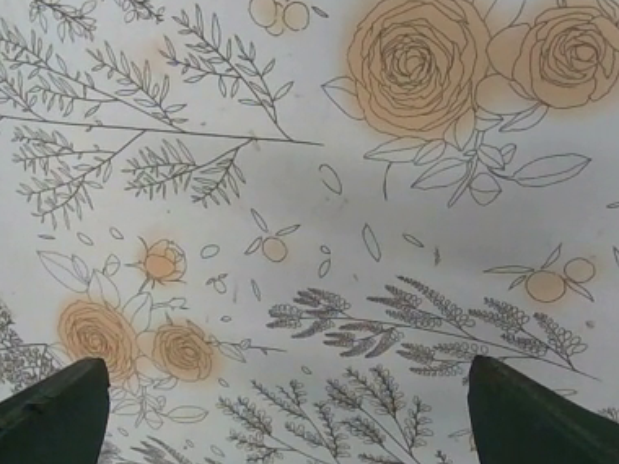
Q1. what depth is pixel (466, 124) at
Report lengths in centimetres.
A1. Approximately 18.8 centimetres.

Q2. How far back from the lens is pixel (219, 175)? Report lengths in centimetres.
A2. Approximately 22.0 centimetres.

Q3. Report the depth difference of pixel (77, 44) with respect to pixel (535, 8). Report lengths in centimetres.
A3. Approximately 4.7 centimetres.

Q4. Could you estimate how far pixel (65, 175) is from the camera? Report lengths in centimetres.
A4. Approximately 24.1 centimetres.

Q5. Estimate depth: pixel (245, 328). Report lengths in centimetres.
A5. Approximately 23.9 centimetres.

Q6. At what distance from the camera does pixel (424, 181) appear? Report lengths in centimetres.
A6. Approximately 19.8 centimetres.

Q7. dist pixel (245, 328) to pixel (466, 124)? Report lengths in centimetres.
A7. Approximately 10.9 centimetres.

